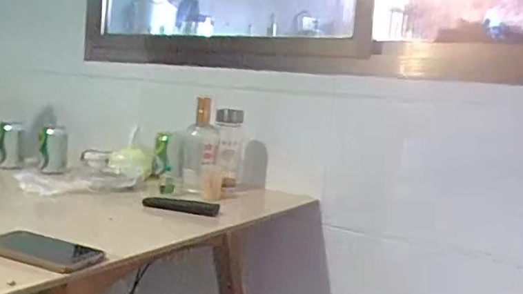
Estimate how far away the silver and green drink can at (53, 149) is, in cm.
123.1
